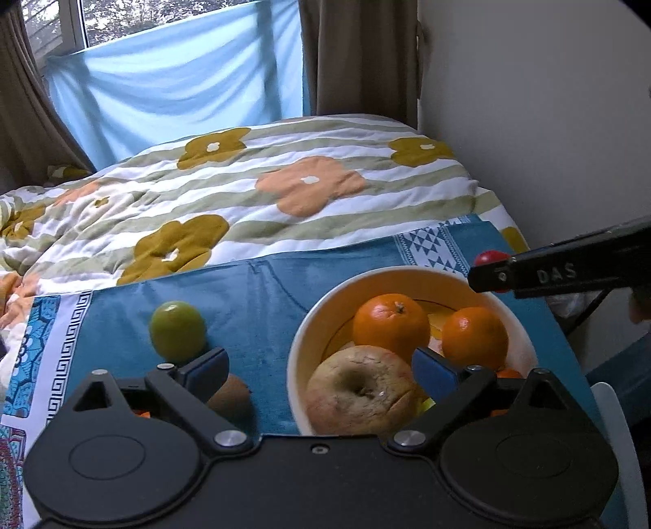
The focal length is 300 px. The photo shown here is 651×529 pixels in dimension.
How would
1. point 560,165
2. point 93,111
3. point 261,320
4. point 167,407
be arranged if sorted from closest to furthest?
point 167,407, point 261,320, point 560,165, point 93,111

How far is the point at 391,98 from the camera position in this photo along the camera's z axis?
1233mm

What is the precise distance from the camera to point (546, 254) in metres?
0.109

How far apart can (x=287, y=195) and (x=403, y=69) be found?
3.120 ft

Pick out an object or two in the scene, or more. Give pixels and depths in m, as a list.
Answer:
- kiwi [230, 396]: 0.207 m
- wrinkled brown apple [360, 393]: 0.171 m
- cream bowl [406, 274]: 0.274 m

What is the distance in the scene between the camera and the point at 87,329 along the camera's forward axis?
28.3 cm

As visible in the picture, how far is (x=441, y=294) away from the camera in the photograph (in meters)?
0.273

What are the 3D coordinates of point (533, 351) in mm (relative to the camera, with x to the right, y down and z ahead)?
(179, 58, 206)

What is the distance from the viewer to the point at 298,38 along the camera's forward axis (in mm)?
1102

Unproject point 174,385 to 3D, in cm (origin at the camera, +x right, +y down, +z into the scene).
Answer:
(-4.6, 3.3, 8.4)

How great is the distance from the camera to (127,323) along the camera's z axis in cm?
28.9

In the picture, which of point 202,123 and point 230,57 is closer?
point 230,57

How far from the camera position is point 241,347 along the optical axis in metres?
0.268

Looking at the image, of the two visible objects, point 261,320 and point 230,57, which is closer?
point 261,320

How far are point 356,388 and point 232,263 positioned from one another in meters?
0.225

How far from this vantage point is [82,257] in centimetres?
68.5

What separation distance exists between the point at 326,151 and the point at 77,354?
875 mm

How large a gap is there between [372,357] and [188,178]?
3.024 ft
